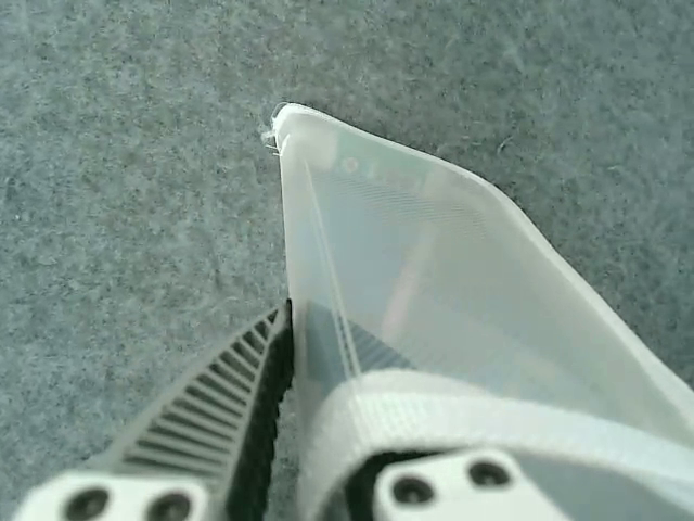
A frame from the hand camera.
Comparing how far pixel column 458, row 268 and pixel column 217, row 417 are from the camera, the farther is pixel column 458, row 268.
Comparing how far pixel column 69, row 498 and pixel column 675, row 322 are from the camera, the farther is pixel column 675, row 322.
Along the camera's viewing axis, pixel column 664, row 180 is 29.1 cm out.
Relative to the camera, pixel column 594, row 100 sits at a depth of 28.0 cm.
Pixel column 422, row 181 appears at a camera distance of 27.0 cm.
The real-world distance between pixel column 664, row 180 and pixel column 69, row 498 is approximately 32.9 cm.
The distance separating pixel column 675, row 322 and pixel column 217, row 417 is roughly 31.0 cm.
